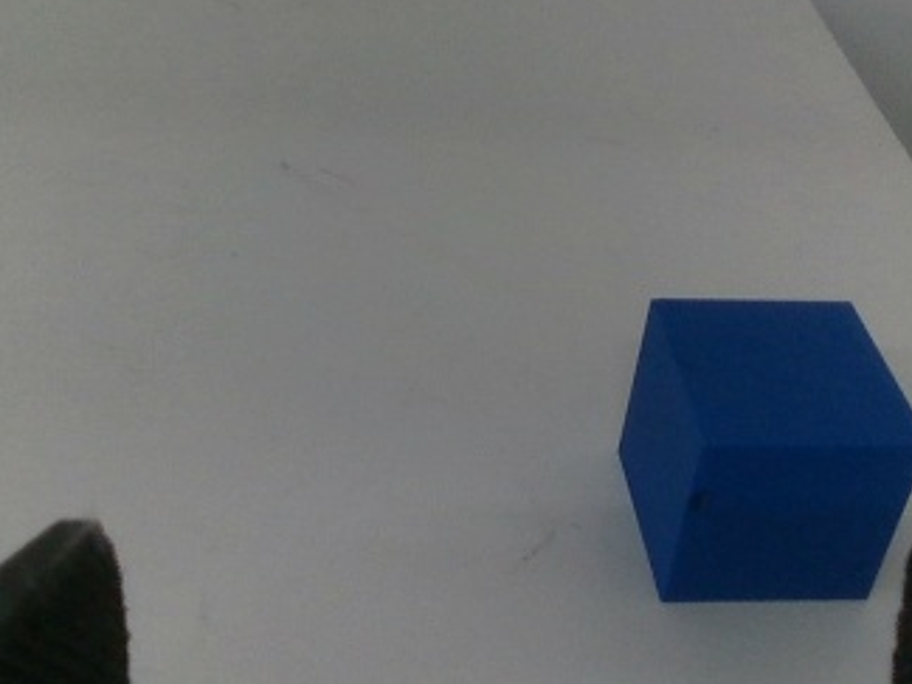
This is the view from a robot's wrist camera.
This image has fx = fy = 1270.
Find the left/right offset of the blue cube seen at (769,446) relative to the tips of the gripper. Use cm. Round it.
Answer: 6 centimetres right
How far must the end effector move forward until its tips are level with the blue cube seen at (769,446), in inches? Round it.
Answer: roughly 6 inches
